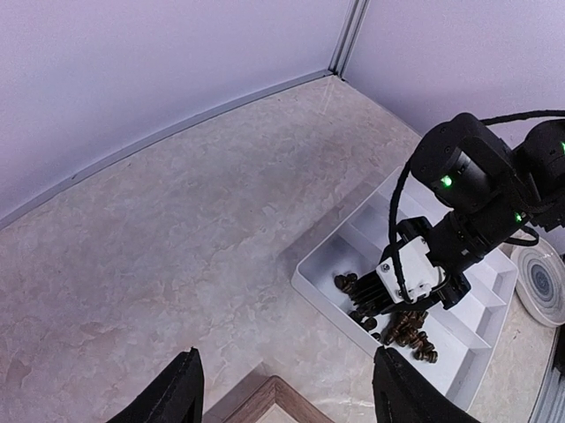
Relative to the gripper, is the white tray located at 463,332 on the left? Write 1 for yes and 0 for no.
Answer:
0
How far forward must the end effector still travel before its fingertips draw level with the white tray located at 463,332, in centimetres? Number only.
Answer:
16.8
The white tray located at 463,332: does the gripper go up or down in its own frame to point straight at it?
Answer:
down
